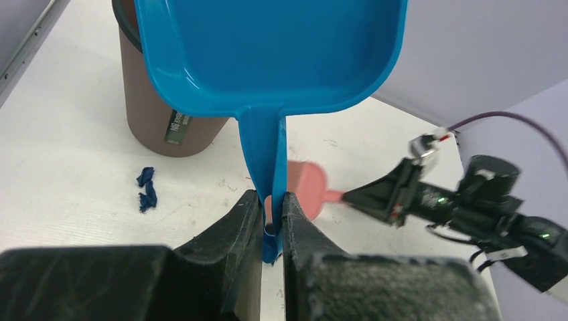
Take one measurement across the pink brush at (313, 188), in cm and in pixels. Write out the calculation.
Physical size ≈ 9.0 cm
Edge pixels: (294, 161), (324, 203)
Size in pixels = √((324 − 294)² + (203 − 161)²) = 52 px
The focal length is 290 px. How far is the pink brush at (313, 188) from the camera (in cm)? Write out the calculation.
Depth = focal length × physical size / size in pixels = 290 × 9.0 / 52 = 50.2 cm
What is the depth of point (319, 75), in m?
0.136
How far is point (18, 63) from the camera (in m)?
0.463
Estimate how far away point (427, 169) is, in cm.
46.7
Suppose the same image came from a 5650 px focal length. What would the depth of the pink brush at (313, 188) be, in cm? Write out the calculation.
Depth = focal length × physical size / size in pixels = 5650 × 9.0 / 52 = 977.9 cm
